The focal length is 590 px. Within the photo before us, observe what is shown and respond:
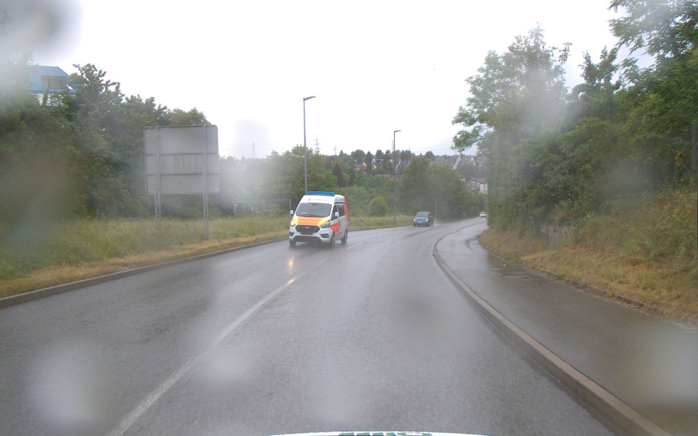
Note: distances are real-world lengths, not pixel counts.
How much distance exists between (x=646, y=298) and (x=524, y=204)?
44.4ft

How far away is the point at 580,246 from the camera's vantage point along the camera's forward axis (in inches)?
595

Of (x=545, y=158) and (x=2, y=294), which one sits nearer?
(x=2, y=294)

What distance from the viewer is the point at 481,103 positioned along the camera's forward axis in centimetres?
3893

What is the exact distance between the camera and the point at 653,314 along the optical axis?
8561mm

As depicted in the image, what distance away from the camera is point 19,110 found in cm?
3092

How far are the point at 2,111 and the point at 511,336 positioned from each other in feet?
97.4

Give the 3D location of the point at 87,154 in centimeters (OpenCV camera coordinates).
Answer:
(-1698, -365, 3726)

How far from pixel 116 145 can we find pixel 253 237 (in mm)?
20516

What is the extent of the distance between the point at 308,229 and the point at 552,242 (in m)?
11.9

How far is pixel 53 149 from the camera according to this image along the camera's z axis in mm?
36789

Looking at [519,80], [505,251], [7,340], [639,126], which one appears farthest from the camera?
[519,80]

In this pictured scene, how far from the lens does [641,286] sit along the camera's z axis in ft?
32.6

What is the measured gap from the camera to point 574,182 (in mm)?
17753

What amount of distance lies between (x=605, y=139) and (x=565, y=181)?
5.54ft

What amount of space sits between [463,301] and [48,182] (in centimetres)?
3026

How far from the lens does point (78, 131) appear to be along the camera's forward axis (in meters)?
35.1

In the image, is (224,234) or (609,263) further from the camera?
(224,234)

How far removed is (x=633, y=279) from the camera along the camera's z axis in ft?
34.2

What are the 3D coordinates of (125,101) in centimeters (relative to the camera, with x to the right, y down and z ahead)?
(-1898, -889, 4869)

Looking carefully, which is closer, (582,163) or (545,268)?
(545,268)

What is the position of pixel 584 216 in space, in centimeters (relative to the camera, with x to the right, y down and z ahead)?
(653, 4, 1666)

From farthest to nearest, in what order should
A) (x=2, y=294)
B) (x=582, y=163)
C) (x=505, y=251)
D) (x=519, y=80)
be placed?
(x=519, y=80)
(x=505, y=251)
(x=582, y=163)
(x=2, y=294)
